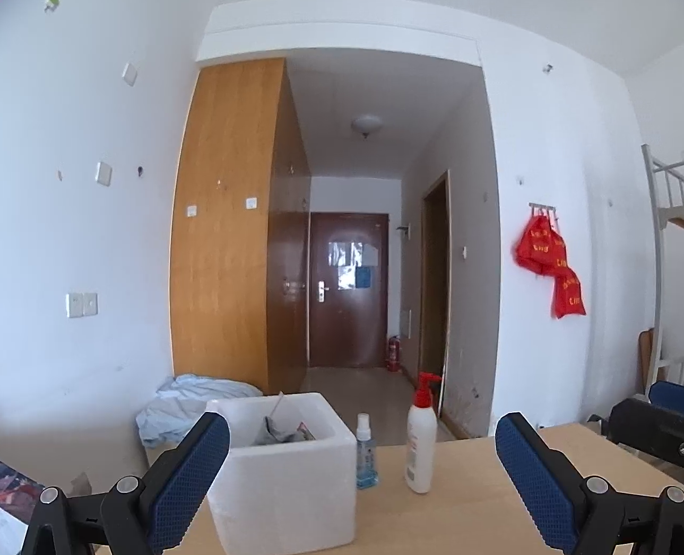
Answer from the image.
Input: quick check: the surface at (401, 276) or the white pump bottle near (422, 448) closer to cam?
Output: the white pump bottle near (422, 448)
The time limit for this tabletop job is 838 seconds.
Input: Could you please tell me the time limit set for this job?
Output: The time limit for this job is 838 seconds.
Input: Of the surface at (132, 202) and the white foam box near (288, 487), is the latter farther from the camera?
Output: no
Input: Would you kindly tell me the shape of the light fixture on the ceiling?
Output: The ceiling light is round, like a shallow dome.
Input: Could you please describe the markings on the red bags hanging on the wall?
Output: The red bags have yellow lettering printed on them.
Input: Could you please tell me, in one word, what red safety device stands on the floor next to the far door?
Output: Extinguisher
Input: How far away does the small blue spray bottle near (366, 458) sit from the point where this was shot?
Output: 0.46 meters
